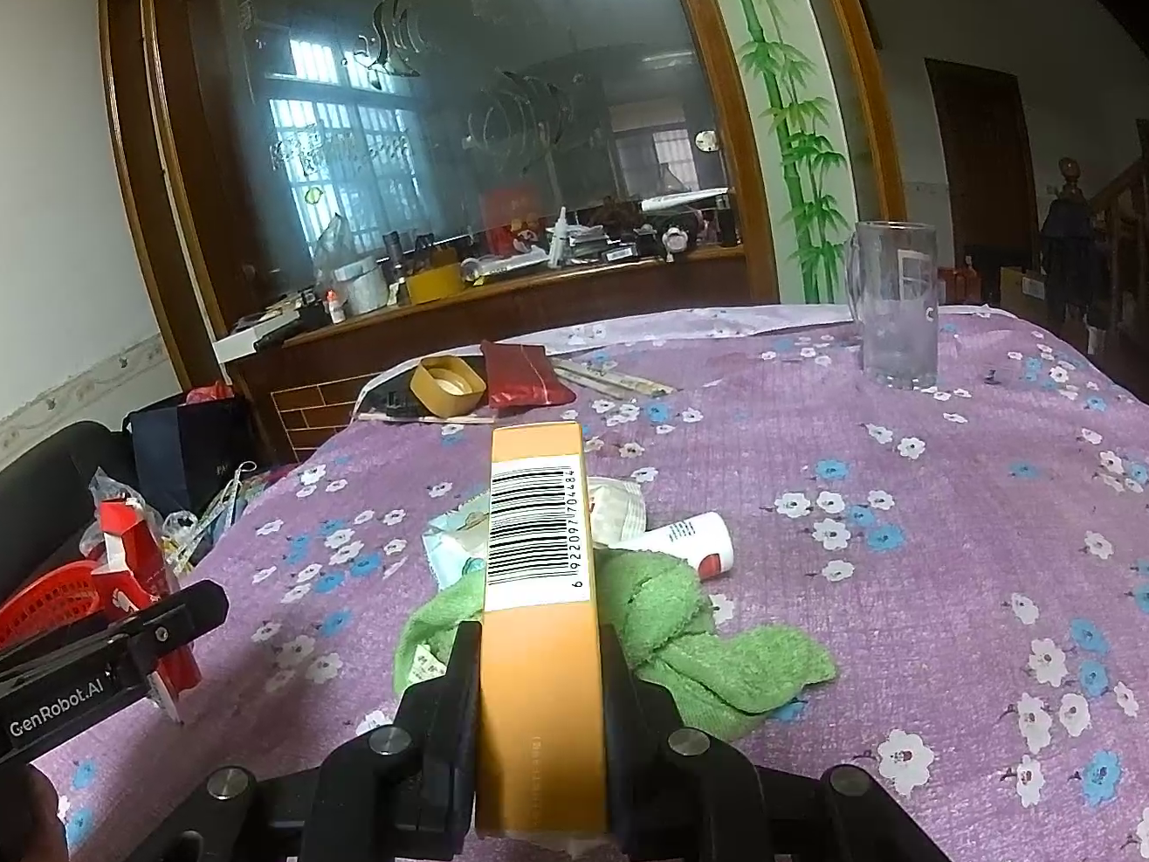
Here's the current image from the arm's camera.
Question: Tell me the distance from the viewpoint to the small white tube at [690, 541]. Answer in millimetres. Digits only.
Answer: 240

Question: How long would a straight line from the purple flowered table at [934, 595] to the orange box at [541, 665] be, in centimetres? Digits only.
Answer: 22

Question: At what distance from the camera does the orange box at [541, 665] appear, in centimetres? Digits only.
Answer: 10

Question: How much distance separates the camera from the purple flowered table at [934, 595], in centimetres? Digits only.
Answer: 20

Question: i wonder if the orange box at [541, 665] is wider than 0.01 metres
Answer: yes

